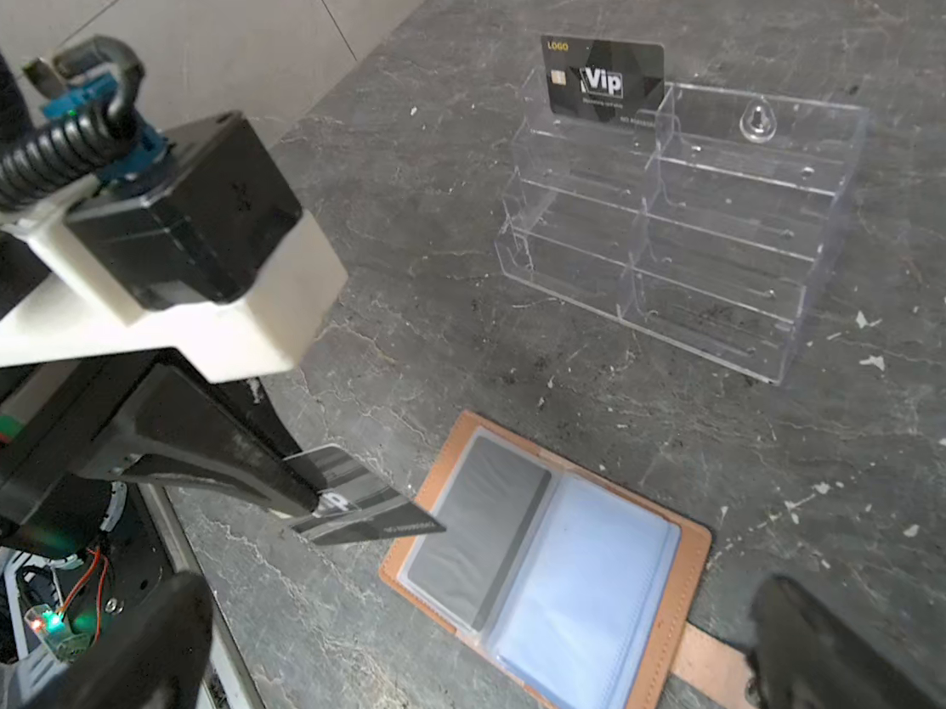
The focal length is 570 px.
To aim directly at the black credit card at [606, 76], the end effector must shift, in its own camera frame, up.
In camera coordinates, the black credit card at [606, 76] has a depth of 356 millimetres.
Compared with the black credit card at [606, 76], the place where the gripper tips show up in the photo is lower.
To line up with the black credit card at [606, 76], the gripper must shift right.
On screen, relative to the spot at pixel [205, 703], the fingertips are higher.
